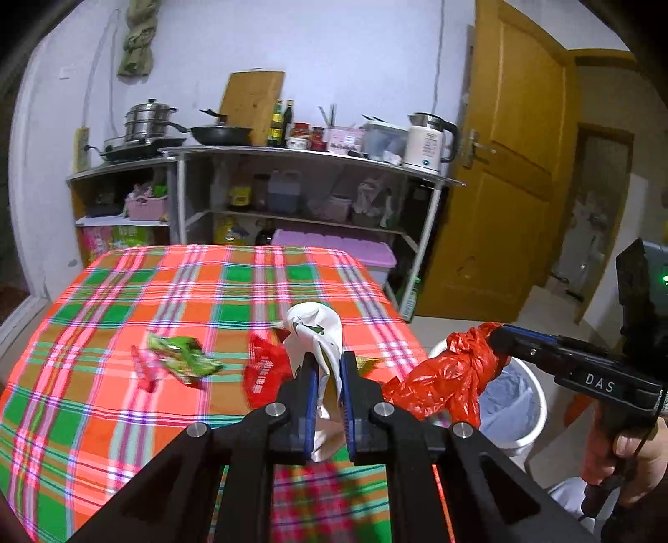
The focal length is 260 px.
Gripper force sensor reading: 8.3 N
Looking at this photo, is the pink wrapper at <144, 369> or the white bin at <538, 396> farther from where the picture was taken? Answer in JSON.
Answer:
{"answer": "white bin"}
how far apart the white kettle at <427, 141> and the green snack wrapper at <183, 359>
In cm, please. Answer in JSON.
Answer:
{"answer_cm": 96.3}
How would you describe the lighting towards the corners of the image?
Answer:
The corners of the image are noticeably darker than the centre.
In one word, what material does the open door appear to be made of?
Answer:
Wood
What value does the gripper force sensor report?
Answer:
The gripper force sensor reports 8.3 N.
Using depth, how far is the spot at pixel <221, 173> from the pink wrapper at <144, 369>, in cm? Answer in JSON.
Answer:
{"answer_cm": 113.2}
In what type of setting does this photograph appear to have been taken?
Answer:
It appears to have been taken in a home kitchen or dining area.
